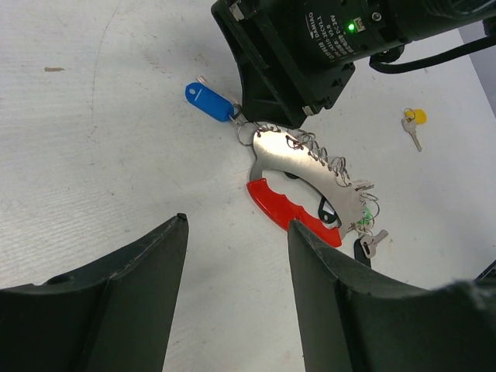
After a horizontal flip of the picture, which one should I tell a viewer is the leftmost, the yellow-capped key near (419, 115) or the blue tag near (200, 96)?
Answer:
the yellow-capped key
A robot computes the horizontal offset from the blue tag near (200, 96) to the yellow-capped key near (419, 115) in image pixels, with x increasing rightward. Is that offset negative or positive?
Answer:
positive
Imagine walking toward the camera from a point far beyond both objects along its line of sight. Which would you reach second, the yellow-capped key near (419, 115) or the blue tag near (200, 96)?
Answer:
the blue tag
